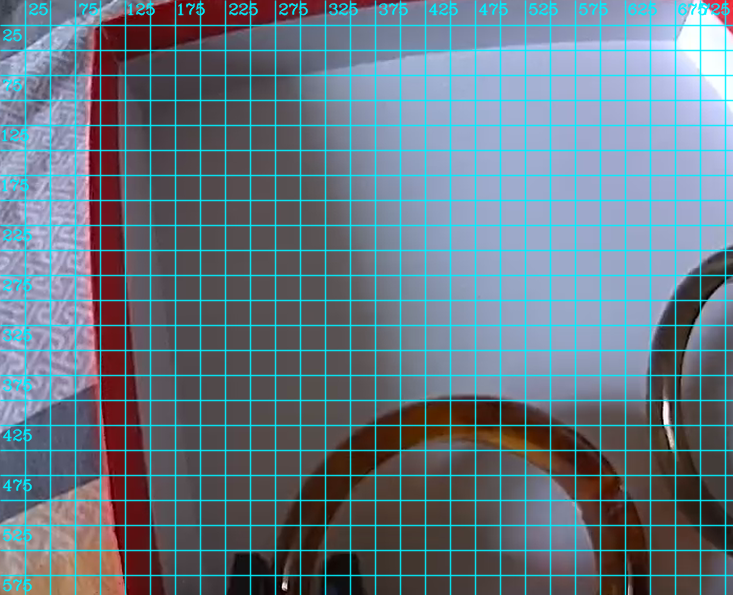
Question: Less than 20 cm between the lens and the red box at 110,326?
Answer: yes

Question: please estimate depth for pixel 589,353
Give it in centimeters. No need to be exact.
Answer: 15 cm

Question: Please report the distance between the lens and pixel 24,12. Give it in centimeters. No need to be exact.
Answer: 25 cm

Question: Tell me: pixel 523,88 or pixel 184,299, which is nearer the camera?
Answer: pixel 184,299

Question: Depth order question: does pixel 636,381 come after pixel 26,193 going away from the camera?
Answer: no

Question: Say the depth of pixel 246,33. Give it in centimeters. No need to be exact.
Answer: 18 cm

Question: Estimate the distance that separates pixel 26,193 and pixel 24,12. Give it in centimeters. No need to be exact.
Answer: 13 cm

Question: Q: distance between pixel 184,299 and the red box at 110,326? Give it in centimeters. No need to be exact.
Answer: 4 cm

